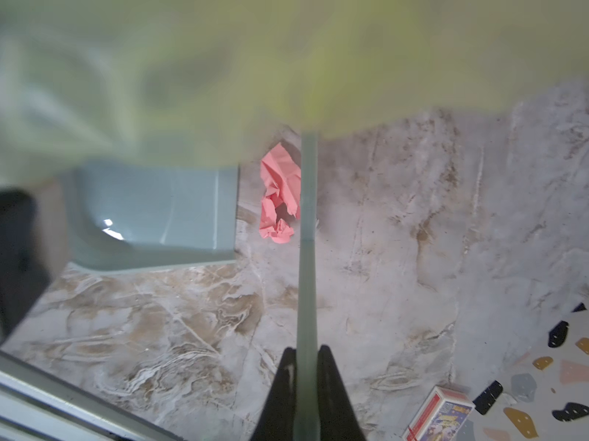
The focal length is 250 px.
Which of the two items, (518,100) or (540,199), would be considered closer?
(518,100)

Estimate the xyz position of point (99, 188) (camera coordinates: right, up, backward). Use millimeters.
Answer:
(-144, 22, -191)

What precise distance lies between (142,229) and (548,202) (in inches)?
16.48

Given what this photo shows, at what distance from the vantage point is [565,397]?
1.099ft

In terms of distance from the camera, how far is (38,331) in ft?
0.714

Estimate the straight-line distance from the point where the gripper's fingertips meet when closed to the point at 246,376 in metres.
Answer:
0.207

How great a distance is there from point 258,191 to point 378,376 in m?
0.258

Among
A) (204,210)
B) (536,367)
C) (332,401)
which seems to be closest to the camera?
(332,401)

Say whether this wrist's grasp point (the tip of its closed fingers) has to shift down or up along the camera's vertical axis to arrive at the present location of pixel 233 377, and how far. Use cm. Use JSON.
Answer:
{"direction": "down", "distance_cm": 10.3}

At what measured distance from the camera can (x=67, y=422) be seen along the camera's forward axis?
0.246m

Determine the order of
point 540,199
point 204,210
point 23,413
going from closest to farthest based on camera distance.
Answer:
1. point 204,210
2. point 23,413
3. point 540,199

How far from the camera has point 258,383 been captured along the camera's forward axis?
271 mm

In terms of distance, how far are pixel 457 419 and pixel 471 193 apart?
28.7cm

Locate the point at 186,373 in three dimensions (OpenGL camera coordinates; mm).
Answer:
(-106, -142, -253)

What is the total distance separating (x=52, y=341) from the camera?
0.728 feet

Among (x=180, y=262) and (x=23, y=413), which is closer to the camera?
(x=180, y=262)

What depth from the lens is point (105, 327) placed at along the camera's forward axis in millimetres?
226

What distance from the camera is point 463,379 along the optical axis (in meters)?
0.331

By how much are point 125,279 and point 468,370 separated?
42.0cm

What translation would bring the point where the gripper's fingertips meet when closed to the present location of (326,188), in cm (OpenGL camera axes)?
(2.5, 7.7, -12.7)

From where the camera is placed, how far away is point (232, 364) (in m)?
0.259

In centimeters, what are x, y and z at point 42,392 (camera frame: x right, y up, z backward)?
(-22.4, -14.4, -23.3)

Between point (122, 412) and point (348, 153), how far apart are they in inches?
12.72

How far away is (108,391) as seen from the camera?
0.802 feet

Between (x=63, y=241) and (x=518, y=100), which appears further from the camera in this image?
(x=518, y=100)

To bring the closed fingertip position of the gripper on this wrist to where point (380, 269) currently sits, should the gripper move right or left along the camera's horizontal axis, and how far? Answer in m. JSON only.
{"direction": "right", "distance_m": 0.087}

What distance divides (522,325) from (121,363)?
1.561 feet
